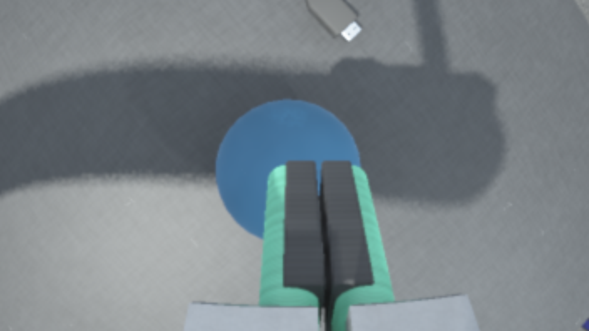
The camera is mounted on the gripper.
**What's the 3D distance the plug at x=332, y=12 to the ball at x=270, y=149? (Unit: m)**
0.090 m

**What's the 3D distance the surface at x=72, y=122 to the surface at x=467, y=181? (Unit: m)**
0.244 m

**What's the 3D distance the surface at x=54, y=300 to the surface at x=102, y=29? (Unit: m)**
0.185 m

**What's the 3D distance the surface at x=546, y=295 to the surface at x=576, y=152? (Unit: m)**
0.115 m

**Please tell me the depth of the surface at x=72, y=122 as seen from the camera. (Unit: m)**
0.191 m

